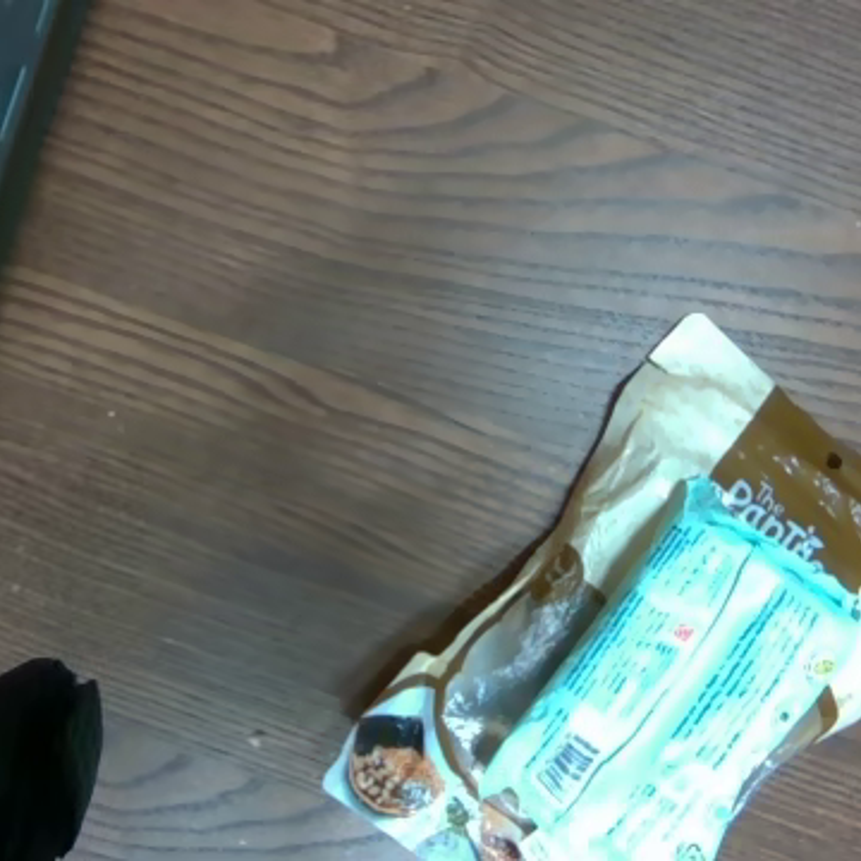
1. From the tips of the fingers, how far forward along the approach axis is the barcode at x=568, y=766? Round it.
11 cm
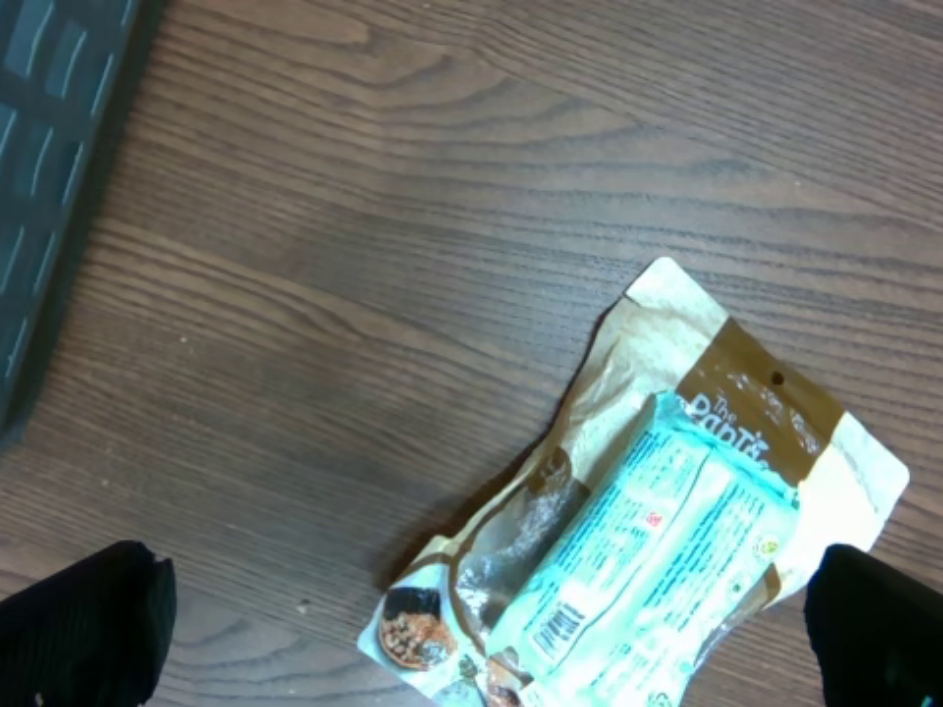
2. From the tips of the fingers, how far forward along the approach axis is the barcode at x=558, y=629? Round it.
11 cm
